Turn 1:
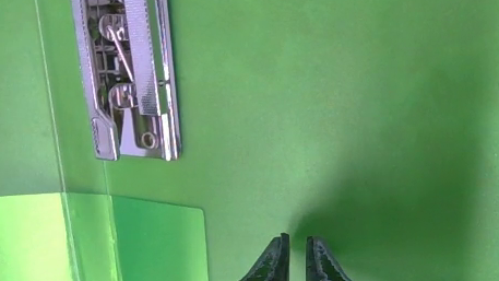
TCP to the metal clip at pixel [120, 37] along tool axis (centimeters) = 5.2
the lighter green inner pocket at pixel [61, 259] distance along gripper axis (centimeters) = 2.4
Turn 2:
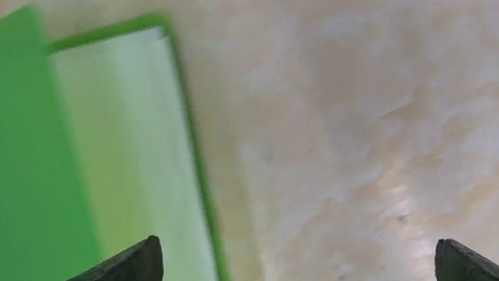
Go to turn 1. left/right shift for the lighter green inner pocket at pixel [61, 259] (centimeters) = 10.2 to the left
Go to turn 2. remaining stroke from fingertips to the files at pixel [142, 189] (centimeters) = 11.6
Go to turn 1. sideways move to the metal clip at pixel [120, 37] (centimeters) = 5.7 to the left
